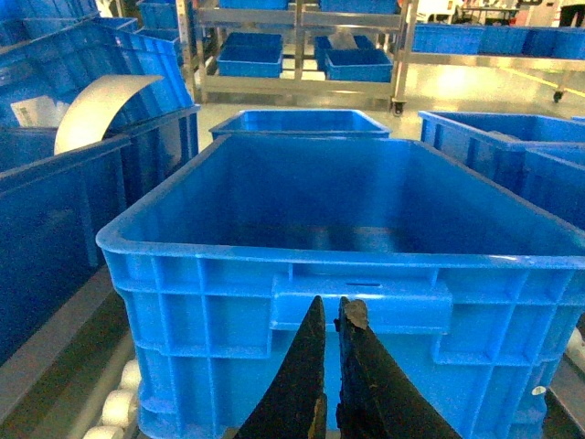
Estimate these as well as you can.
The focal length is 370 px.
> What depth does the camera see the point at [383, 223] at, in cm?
62.7 cm.
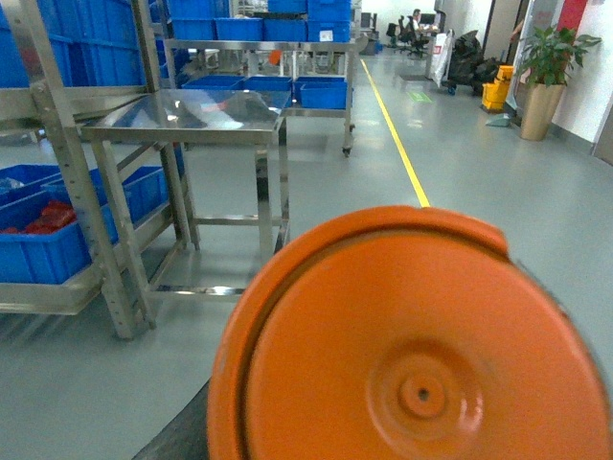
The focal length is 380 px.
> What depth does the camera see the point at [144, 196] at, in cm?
173.1 cm.
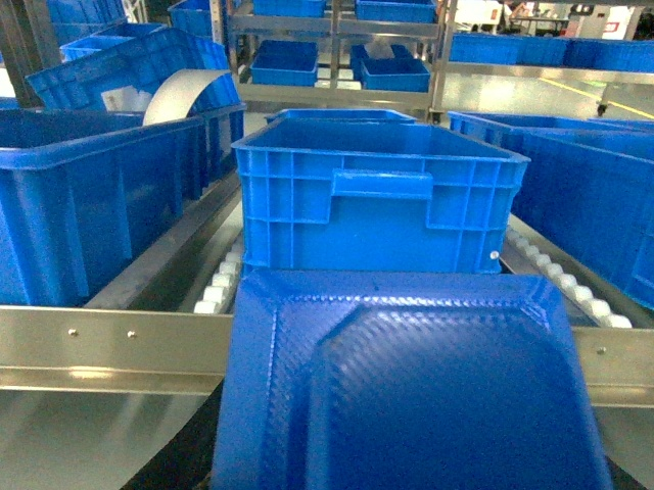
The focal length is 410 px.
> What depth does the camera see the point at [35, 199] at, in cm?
35.7 cm.
